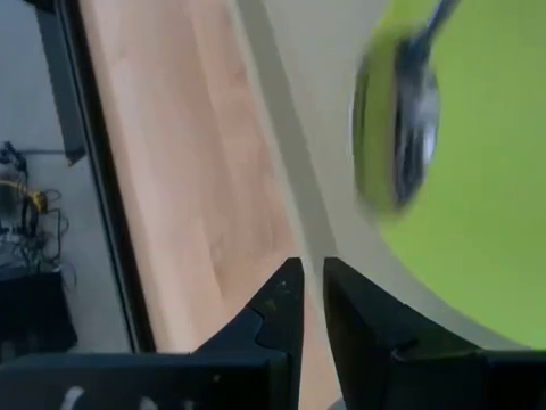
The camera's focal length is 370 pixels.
farther one between the silver bowl @ (x=411, y=114) and the surface at (x=122, y=265) = surface at (x=122, y=265)
farther one between the surface at (x=2, y=191) and the surface at (x=488, y=263) = surface at (x=2, y=191)
farther one between the surface at (x=189, y=343) and the surface at (x=23, y=78) = surface at (x=23, y=78)
farther one between the surface at (x=26, y=136) and the surface at (x=185, y=52) = surface at (x=26, y=136)
distance the surface at (x=23, y=78) to the silver bowl @ (x=411, y=114) (metres) = 2.82
real distance the surface at (x=122, y=265) to the surface at (x=189, y=343) (metres) = 0.11
3D dist the surface at (x=26, y=136) to the surface at (x=185, y=52) (metres) = 2.55
